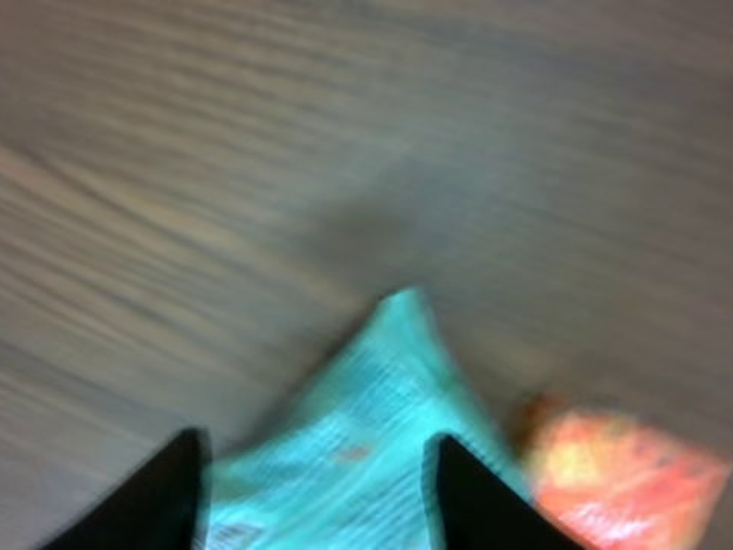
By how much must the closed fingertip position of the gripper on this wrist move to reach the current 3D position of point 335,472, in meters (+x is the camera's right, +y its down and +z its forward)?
(-0.003, 0.037, 0.083)

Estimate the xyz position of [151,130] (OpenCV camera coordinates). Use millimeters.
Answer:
(-79, -53, 175)

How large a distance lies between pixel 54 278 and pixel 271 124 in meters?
0.100

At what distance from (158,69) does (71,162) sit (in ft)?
0.155

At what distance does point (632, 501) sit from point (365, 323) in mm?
103

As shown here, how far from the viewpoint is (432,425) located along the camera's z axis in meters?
0.179

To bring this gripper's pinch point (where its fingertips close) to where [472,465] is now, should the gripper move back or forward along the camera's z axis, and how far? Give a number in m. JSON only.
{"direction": "back", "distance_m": 0.017}

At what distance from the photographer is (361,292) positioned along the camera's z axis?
182 mm

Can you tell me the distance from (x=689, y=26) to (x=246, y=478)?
0.746 feet

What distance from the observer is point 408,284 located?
0.601ft

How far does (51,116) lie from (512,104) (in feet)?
0.555

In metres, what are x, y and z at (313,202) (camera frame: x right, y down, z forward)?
(-0.020, -0.026, 0.180)

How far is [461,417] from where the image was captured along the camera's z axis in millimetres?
183

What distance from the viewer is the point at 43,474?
0.586ft

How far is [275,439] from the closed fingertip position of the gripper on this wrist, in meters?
0.094

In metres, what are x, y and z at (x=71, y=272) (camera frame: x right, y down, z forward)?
(-0.111, -0.001, 0.176)

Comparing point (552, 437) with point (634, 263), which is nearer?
point (552, 437)

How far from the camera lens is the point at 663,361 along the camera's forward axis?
7.47 inches

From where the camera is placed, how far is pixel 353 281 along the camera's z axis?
18.2cm

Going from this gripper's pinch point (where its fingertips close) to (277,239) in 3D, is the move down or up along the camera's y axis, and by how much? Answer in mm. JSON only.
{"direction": "up", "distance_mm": 48}

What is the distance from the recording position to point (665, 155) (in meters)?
0.187

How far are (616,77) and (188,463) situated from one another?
0.618 ft

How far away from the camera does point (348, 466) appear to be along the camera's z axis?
0.177 m
